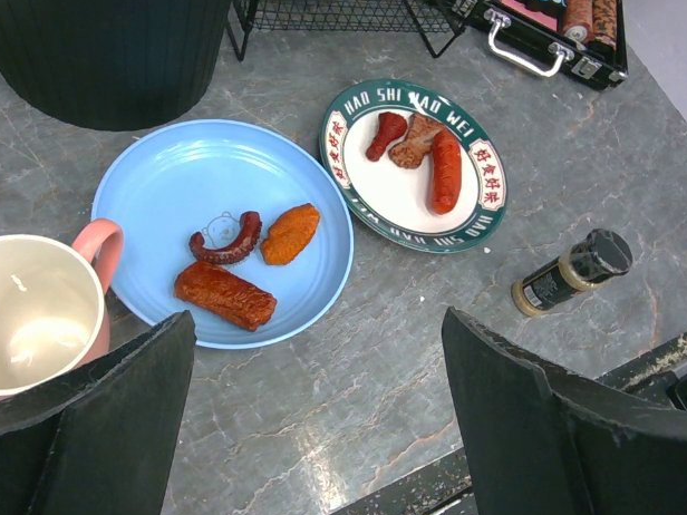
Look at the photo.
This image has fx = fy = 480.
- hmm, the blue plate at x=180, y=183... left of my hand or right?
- left
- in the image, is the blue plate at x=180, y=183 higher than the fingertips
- yes
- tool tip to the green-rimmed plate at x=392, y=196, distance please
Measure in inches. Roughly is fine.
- about 13in
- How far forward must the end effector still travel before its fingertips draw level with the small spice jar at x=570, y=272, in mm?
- about 163mm
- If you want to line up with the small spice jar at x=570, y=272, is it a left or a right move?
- right
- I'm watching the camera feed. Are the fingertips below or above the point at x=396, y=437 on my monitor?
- above
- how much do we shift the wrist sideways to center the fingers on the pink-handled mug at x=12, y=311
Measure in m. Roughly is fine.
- 0.18m to the left
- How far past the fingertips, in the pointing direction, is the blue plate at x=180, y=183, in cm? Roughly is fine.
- about 22cm
